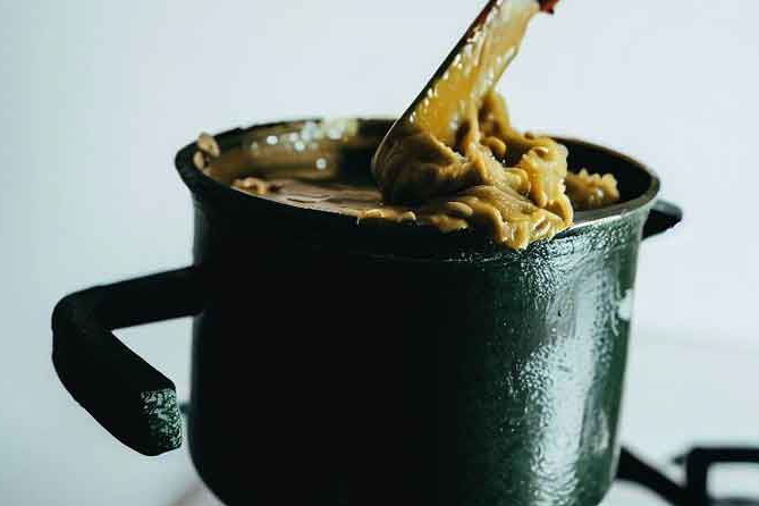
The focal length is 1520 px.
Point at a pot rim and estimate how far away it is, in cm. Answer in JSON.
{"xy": [393, 227], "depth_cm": 51.8}
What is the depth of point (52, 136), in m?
0.657
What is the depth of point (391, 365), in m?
0.537
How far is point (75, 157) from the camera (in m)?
0.675
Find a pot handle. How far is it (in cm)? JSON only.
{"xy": [120, 367], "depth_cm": 51.1}
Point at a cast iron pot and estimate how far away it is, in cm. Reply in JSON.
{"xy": [379, 361], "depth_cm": 53.6}
